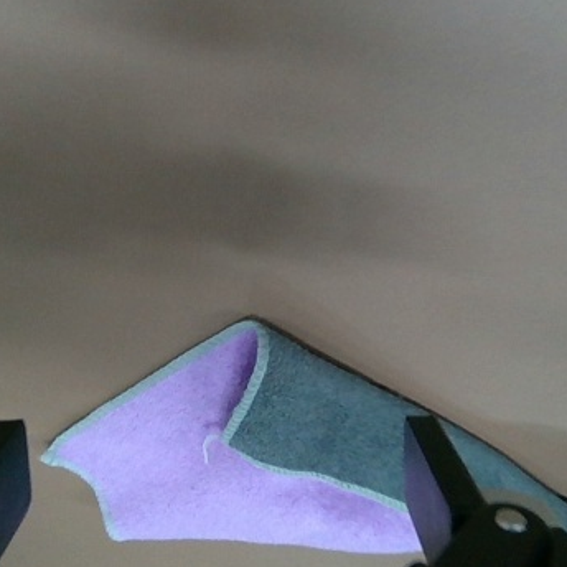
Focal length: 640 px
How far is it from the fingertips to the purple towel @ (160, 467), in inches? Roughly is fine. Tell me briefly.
The distance separating the purple towel @ (160, 467) from the fingertips is 8 inches.
